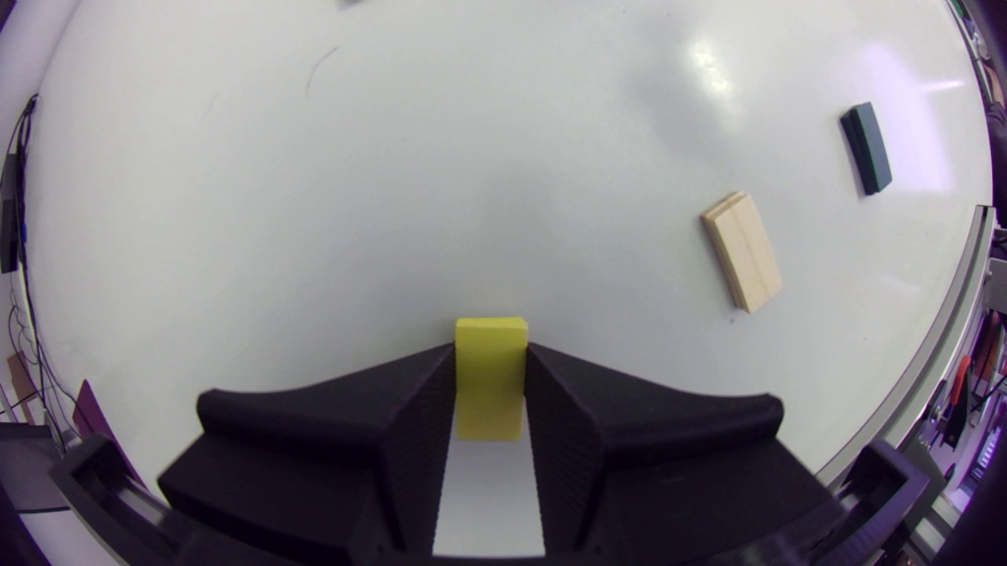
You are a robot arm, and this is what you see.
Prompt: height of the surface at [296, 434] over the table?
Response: 0.077 m

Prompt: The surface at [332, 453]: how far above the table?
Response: 0.077 m

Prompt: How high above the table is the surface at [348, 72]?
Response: 0.000 m

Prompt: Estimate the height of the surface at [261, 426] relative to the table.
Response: 0.077 m

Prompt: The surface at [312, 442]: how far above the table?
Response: 0.077 m

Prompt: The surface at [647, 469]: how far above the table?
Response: 0.075 m

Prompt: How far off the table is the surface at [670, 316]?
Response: 0.000 m

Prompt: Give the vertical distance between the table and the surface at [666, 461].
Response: 0.074 m

